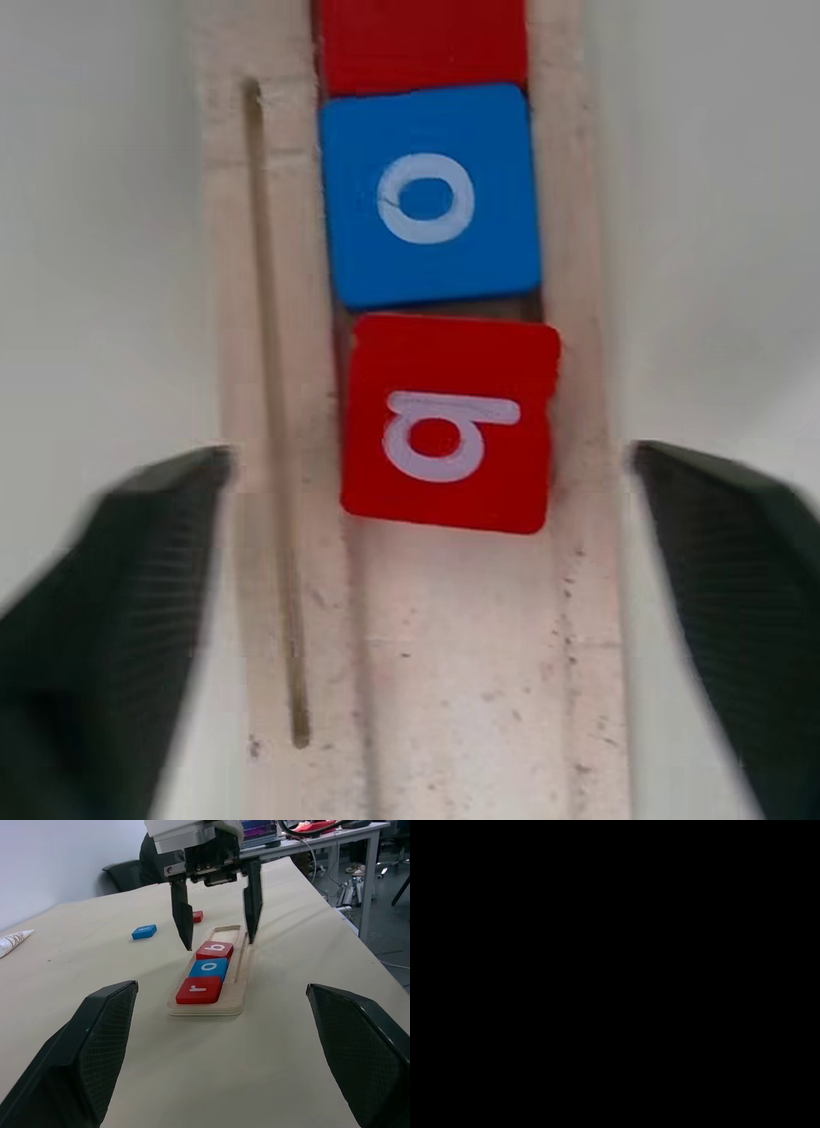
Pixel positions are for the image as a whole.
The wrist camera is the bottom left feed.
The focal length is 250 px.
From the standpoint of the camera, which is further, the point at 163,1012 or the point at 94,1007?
the point at 163,1012

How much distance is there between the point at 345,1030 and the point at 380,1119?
2.4cm

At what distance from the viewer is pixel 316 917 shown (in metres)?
0.313

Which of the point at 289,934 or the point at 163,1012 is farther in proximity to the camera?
the point at 289,934

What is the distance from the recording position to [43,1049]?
0.196 feet

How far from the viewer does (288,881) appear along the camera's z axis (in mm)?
476

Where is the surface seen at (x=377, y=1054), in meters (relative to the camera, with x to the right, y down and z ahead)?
(0.044, 0.020, 0.063)

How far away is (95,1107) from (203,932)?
0.292 m

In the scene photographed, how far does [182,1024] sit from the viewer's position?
0.191 meters

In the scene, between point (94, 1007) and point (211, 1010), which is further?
point (211, 1010)

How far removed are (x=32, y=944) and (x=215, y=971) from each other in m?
0.430

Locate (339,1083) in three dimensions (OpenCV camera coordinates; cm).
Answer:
(4.3, 3.4, 7.9)

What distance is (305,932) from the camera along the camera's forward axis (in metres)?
0.281

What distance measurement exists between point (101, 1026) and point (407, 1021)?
6.68 inches

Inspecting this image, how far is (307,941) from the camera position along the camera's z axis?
0.861 feet

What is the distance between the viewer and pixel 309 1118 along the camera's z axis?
0.100 meters

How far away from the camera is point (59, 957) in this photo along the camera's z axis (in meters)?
0.379

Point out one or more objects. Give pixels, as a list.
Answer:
- small red block [196, 916]
